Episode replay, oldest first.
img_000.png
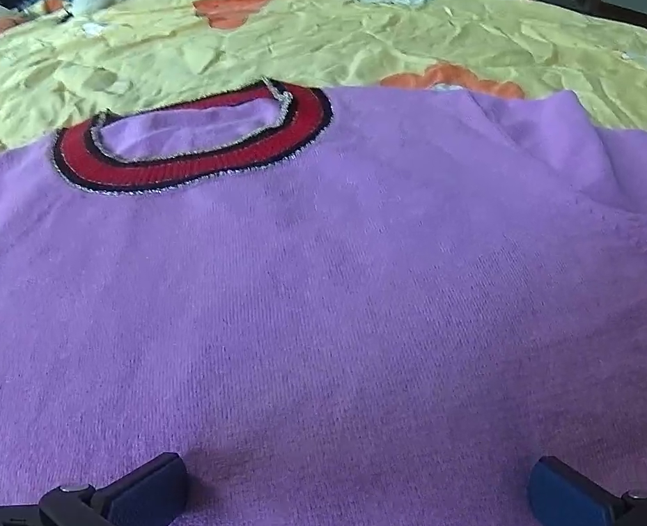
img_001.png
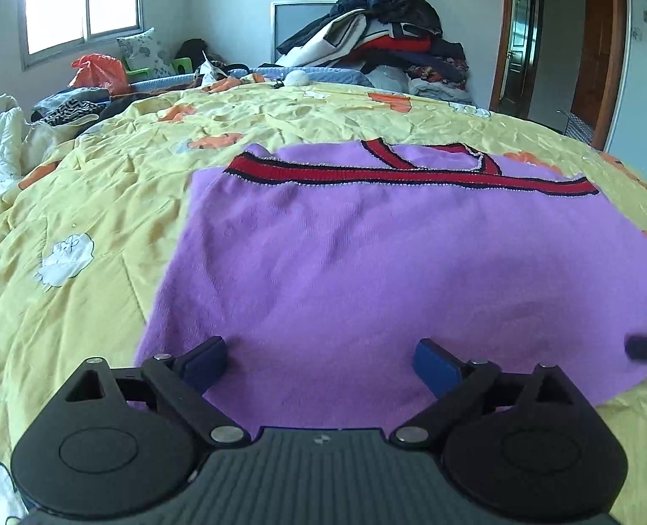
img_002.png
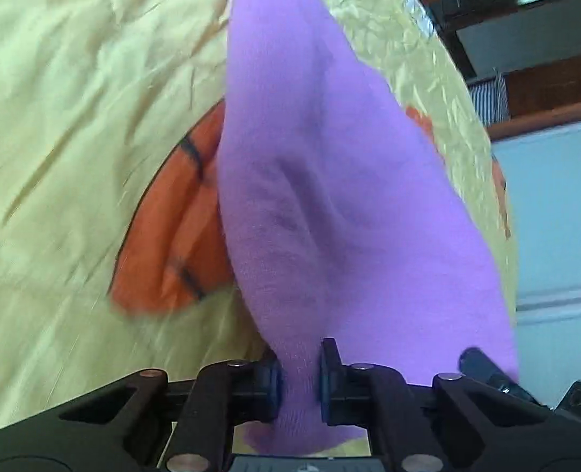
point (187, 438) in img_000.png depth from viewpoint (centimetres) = 14.7
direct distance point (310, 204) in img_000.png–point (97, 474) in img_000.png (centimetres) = 14.3
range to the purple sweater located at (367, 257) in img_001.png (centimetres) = 19.9
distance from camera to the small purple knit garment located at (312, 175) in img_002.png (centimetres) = 20.2
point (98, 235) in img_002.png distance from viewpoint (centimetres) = 15.0
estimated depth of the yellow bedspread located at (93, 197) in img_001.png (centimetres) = 26.6
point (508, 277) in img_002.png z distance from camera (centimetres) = 71.5
